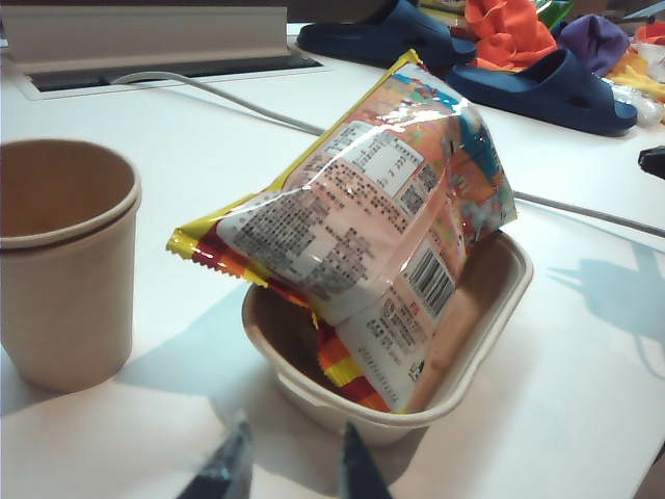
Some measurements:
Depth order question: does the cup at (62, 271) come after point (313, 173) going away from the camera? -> No
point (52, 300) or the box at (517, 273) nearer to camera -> point (52, 300)
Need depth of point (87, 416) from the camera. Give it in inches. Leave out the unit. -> 8.5
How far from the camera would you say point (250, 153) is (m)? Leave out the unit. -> 0.445
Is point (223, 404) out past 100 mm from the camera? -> Yes
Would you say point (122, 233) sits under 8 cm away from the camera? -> No
